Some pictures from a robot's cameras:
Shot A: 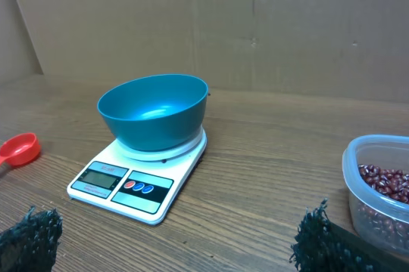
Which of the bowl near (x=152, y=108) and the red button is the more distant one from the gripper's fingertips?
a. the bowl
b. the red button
a.
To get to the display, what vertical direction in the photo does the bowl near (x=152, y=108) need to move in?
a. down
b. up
a.
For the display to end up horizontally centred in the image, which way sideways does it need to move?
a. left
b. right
b.
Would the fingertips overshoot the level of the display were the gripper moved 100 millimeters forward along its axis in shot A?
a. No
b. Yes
a.
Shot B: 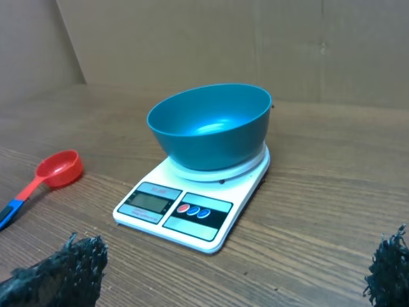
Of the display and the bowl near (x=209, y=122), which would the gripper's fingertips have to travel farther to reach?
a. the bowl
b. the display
a.
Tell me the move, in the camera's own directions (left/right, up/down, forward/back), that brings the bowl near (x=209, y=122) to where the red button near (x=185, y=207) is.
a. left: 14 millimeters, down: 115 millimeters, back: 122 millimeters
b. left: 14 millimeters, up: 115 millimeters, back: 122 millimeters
a.
